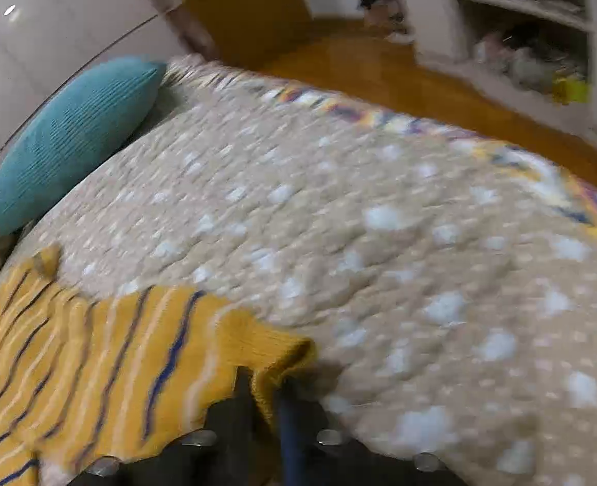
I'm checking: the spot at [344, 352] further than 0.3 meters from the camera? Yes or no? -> No.
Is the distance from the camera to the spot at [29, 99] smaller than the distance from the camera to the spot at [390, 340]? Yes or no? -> No.
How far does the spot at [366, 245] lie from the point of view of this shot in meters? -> Roughly 0.164 meters.
